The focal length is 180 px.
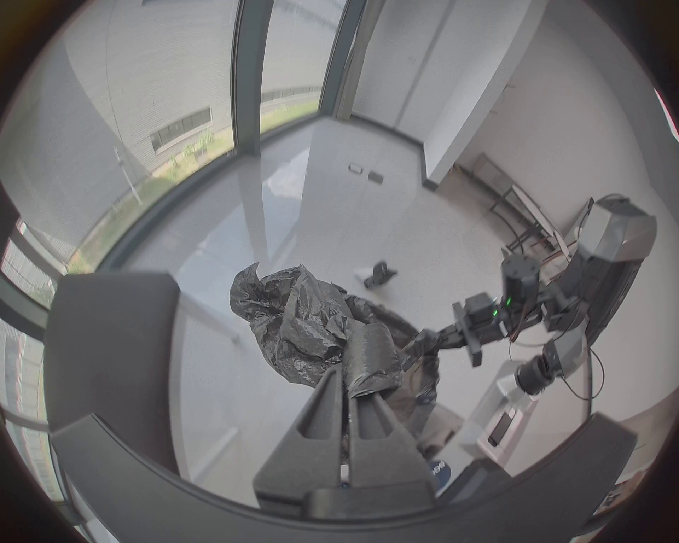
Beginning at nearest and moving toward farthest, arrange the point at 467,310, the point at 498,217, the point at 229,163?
the point at 467,310
the point at 229,163
the point at 498,217

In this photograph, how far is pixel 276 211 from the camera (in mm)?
882

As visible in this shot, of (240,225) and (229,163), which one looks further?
(229,163)

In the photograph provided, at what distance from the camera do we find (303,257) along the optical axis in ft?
2.597

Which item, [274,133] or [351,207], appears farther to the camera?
[274,133]

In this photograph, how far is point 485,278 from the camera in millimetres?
1067

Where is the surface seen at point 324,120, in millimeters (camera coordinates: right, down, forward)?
(-162, -1778, 1765)

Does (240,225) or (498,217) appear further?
(498,217)

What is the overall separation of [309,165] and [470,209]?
1576mm

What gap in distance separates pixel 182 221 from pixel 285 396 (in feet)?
2.970

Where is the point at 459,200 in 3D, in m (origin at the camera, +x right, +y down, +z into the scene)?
(1.186, -0.698, 1.534)

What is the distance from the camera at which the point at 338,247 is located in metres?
0.866

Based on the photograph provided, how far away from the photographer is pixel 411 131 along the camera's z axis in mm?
1890

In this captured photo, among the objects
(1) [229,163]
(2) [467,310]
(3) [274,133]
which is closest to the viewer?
(2) [467,310]

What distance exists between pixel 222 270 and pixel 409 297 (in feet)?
2.714

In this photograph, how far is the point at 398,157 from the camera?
165.5 cm

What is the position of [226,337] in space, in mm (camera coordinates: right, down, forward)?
(-388, 227, 556)

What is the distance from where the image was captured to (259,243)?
0.768 meters

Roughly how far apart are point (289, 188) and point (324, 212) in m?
0.273

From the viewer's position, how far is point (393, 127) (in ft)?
6.329

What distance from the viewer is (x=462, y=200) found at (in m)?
1.564

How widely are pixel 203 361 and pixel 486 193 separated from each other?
3.193 meters

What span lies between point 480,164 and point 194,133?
2803 mm
